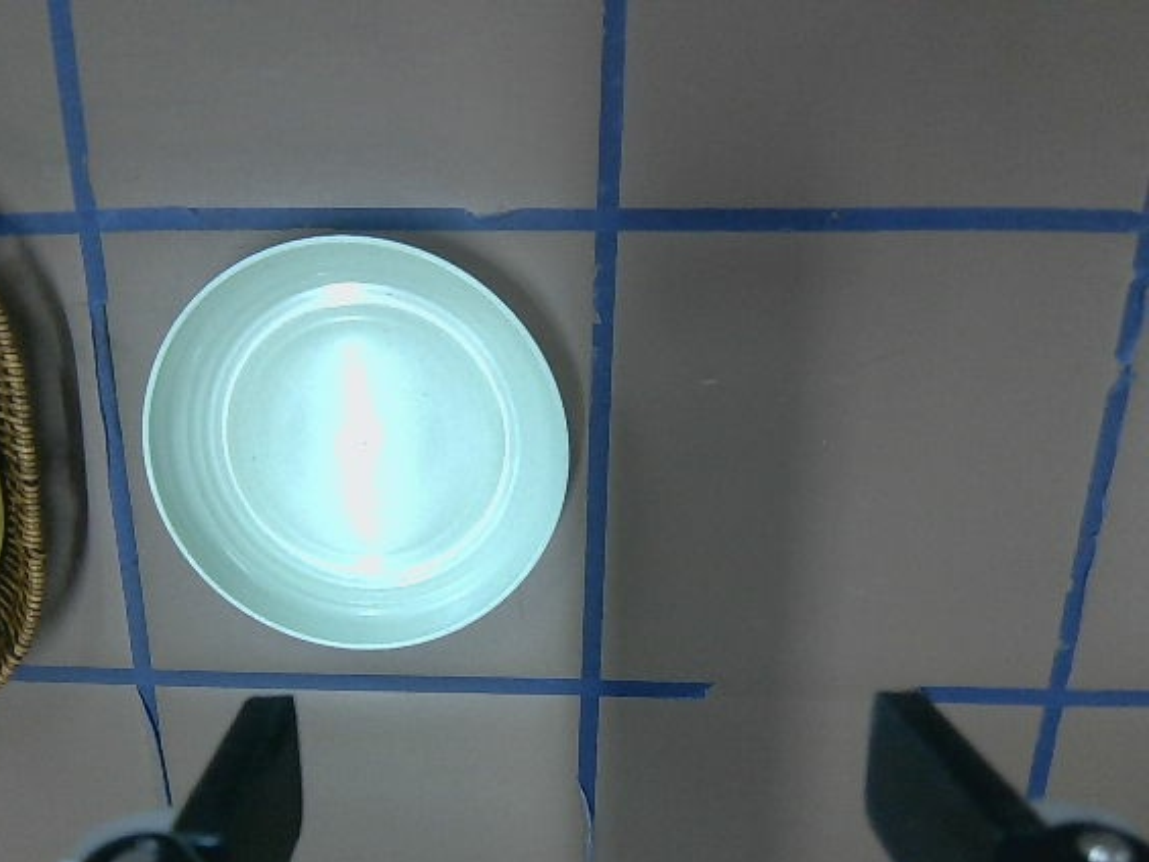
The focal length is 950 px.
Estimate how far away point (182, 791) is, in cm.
53.0
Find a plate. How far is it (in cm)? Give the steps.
Location: (359, 439)
Edges: (164, 347), (548, 539)
Span in pixels = sqrt((548 - 164)^2 + (539 - 347)^2) = 429 px
Real span ≈ 19.6 cm
Distance = focal length * real span / span in pixels = 950 * 19.6 / 429 = 43.4 cm
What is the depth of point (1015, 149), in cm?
41.0
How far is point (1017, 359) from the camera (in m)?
0.436
